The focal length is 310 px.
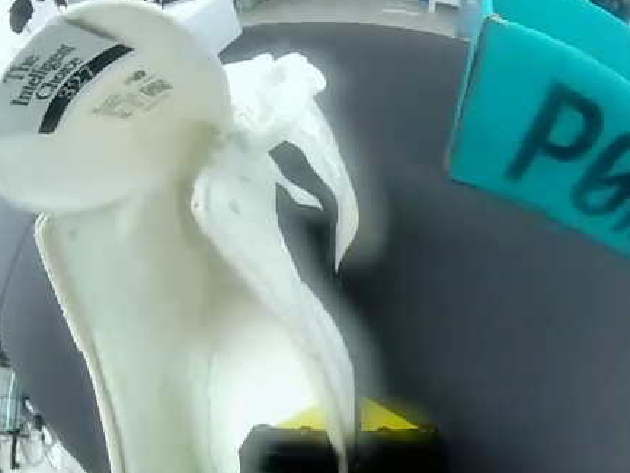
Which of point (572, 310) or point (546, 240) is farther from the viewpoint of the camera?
point (546, 240)

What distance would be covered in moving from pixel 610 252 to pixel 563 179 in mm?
107

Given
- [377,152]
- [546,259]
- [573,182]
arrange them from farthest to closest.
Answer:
[377,152] > [546,259] > [573,182]

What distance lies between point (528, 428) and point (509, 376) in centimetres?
4.6

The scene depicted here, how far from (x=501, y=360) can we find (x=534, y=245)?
10.5cm

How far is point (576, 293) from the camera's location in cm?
18.6

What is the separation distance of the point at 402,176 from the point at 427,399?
0.608 ft

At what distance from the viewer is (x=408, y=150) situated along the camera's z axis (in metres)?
0.277

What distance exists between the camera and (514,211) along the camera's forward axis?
23.0 cm

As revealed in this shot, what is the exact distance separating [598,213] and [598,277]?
0.060 meters

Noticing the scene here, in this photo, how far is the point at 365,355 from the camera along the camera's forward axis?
19.9cm

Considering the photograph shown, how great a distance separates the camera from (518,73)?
13.9 centimetres

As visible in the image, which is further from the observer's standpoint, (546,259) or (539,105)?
(546,259)

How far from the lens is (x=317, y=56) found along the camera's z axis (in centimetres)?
38.5

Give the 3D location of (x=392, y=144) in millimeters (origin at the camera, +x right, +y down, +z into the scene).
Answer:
(72, -90, 283)

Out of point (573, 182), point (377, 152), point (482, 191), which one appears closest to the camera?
point (573, 182)

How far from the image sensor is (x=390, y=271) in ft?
0.738

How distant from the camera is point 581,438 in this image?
0.428ft

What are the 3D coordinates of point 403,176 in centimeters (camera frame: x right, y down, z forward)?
(7.7, -5.5, 26.3)

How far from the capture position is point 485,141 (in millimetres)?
200

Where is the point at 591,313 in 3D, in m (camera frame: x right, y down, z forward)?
(0.233, 0.055, 0.175)

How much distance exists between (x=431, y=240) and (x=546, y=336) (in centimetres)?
12.3

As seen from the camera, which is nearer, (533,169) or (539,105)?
(539,105)
